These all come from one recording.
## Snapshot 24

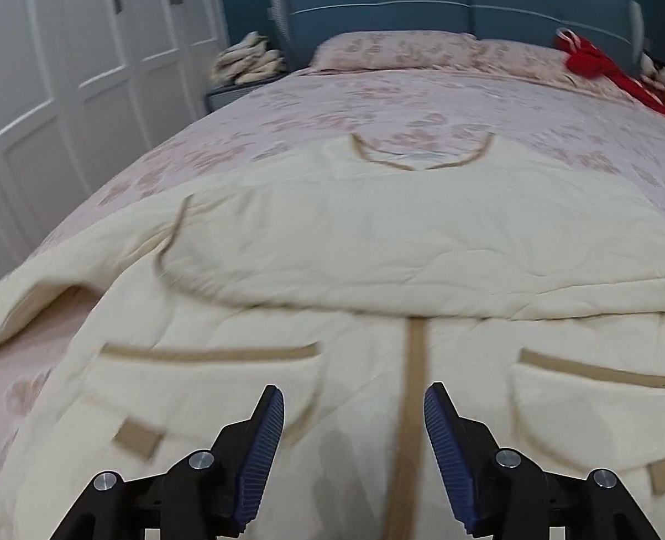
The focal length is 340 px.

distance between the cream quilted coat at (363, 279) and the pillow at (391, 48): 51.3 inches.
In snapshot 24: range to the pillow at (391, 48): 45.3 inches.
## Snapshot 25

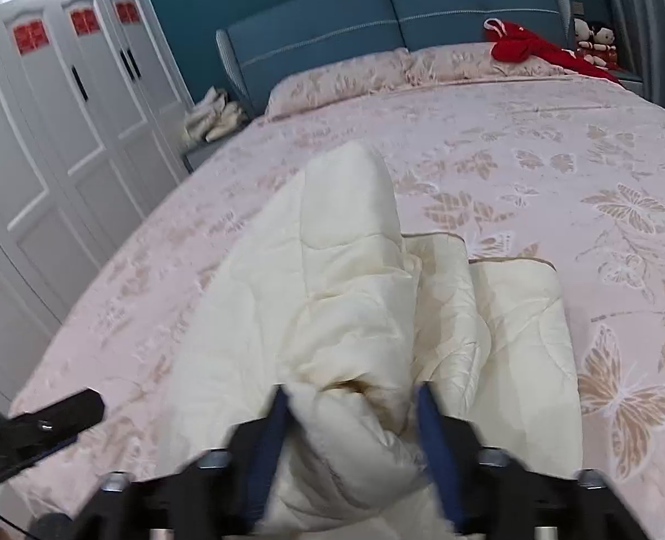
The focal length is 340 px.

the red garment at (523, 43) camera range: 42.0 inches.
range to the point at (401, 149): 27.6 inches.
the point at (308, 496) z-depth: 3.7 inches.
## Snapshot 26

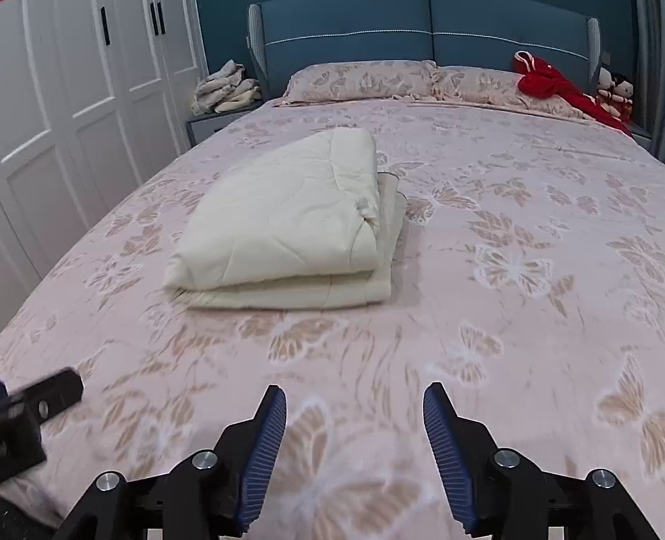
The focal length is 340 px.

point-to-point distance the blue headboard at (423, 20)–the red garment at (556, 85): 29.7 inches.
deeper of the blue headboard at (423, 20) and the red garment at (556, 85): The blue headboard.
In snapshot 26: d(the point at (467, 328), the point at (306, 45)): 70.2 inches.
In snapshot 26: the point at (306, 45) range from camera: 60.8 inches.
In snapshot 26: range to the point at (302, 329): 13.9 inches.
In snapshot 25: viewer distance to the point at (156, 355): 16.5 inches.
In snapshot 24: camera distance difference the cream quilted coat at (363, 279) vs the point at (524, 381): 3.2 inches.
